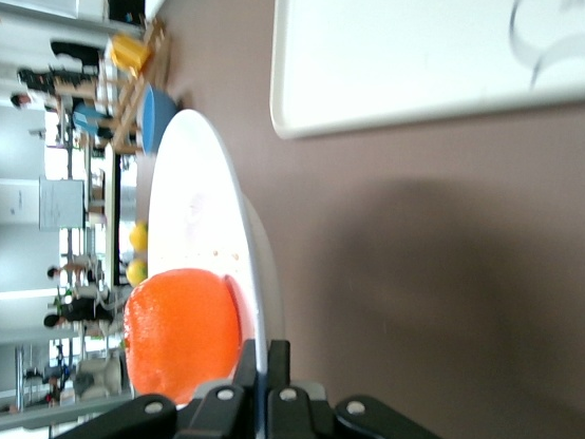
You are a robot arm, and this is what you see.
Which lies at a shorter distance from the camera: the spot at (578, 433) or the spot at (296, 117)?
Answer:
The spot at (578, 433).
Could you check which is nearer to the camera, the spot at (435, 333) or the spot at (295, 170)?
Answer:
The spot at (435, 333).
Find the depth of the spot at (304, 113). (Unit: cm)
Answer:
36.9 cm.
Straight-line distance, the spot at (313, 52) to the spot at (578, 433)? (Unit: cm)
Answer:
31.8 cm.
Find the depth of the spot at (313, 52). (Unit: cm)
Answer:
35.6 cm.
